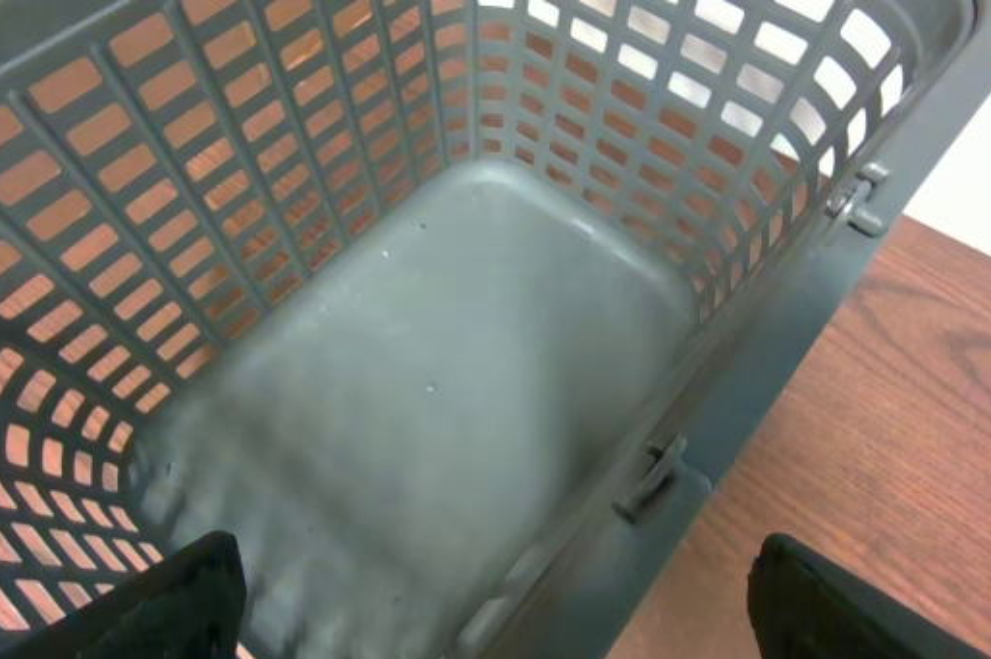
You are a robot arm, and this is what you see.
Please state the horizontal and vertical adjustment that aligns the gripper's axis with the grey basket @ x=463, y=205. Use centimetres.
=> Left 2.4 cm; down 4.4 cm
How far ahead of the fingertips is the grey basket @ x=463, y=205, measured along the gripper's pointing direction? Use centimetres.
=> About 42.1 cm
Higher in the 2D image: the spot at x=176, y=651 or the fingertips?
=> The fingertips
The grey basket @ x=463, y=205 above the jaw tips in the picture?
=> Yes
